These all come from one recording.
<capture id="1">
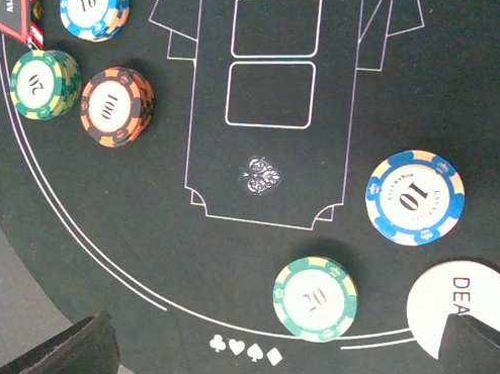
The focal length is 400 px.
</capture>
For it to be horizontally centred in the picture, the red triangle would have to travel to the right.
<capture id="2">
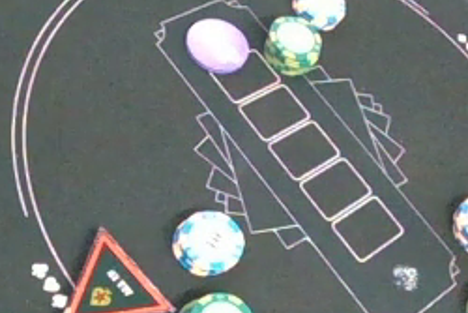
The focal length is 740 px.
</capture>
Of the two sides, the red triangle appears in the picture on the left.
